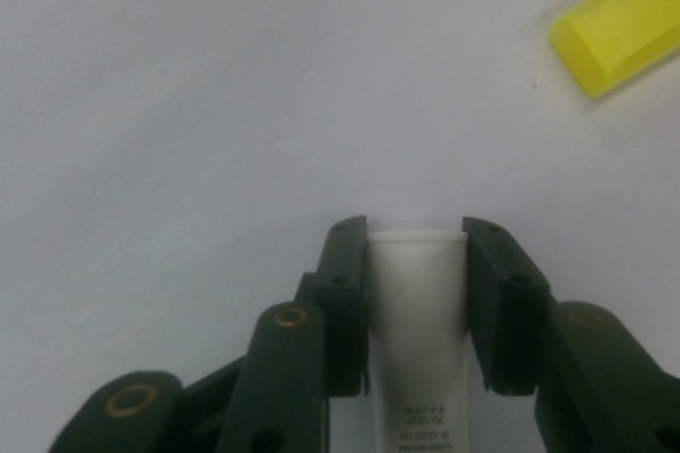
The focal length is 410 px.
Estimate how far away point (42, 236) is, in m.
0.109
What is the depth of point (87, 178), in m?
0.111
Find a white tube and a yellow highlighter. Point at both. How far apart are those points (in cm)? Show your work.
White tube: at (418, 323), depth ≈ 7.3 cm
Yellow highlighter: at (612, 34), depth ≈ 10.7 cm
Gap across the image ≈ 8.7 cm
Depth gap = 10.7 − 7.3 = 3.4 cm
Distance = √(gap across the image² + depth gap²) = √(8.7² + 3.4²) = 9.3 cm
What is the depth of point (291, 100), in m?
0.116
